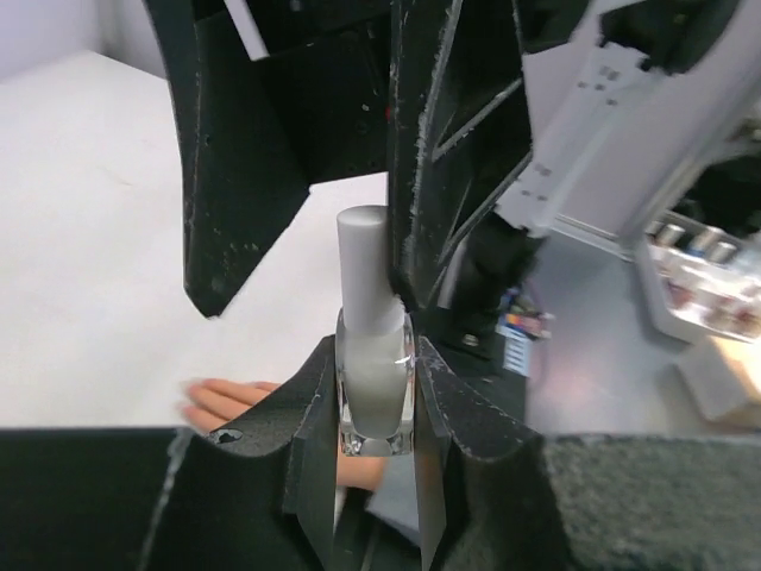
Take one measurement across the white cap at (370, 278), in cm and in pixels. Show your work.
True size ~ 3.3 cm
Edge pixels: (366, 205), (374, 335)
Size in pixels = sqrt((374 - 366)**2 + (335 - 205)**2) = 130 px
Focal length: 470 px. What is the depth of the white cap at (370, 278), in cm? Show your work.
Distance = focal length * true size / size in pixels = 470 * 3.3 / 130 = 11.9 cm
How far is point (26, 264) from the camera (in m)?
0.500
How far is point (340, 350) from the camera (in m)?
0.126
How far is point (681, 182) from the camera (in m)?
0.742
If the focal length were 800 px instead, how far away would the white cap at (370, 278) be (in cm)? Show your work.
Distance = focal length * true size / size in pixels = 800 * 3.3 / 130 = 20.3 cm
